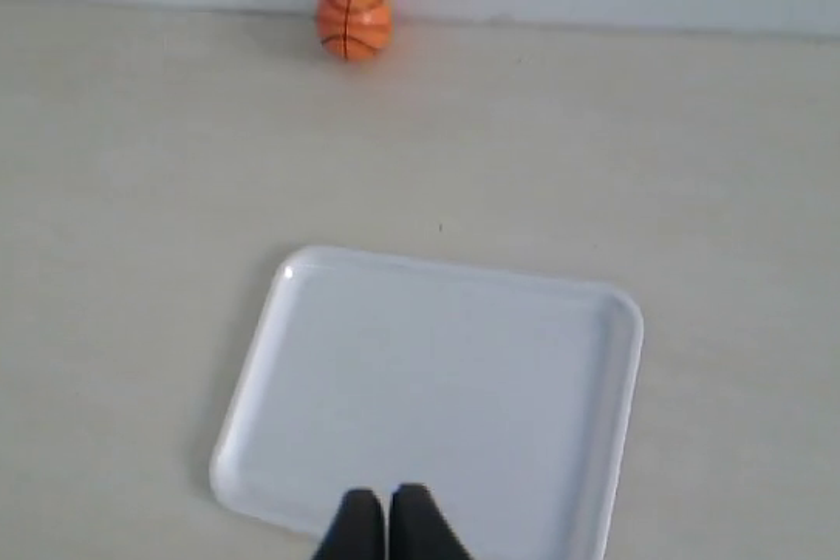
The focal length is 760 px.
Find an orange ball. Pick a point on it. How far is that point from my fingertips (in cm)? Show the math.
Where the fingertips would meet: pixel (379, 542), depth ≈ 12.0 cm
Orange ball: pixel (356, 27), depth ≈ 59.8 cm
Ahead = object depth - fingertip depth = 59.8 - 12.0 = 47.8 cm
Right of the fingertips ≈ -2.0 cm
Down from the fingertips ≈ -27.6 cm
Distance = √(ahead² + right² + down²) = √(47.8² + (-2.0)² + (-27.6)²) = 55.2 cm
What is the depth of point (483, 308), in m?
0.528
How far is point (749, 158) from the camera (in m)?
0.514
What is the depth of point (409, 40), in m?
0.637
